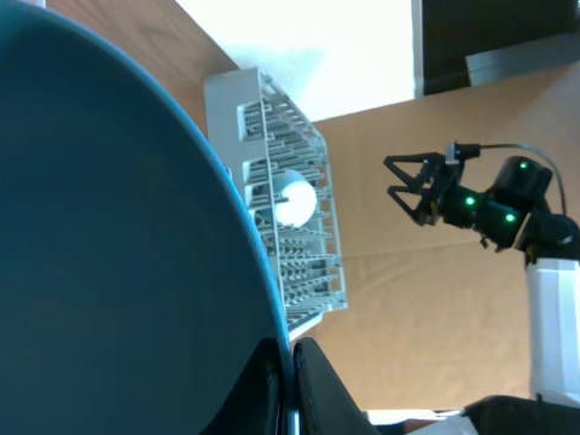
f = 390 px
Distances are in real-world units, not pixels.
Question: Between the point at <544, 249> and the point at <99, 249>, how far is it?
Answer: 22.1 in

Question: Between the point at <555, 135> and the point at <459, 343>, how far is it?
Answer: 22.9 in

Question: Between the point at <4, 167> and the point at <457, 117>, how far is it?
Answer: 43.7 in

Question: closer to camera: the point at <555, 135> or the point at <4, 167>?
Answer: The point at <4, 167>

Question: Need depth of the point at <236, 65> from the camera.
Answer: 32.6 in

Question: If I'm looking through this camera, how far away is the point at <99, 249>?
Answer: 5.3 in

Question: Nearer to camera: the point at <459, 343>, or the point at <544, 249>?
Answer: The point at <544, 249>

